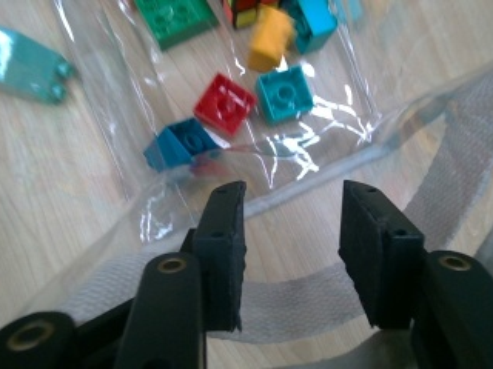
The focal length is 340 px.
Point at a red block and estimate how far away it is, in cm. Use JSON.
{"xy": [227, 103], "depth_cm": 22.0}
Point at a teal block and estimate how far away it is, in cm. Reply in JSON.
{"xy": [22, 66], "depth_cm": 19.1}
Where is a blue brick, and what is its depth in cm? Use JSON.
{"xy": [281, 86], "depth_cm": 23.2}
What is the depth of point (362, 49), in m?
0.27
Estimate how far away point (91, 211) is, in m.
0.22
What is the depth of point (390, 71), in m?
0.27
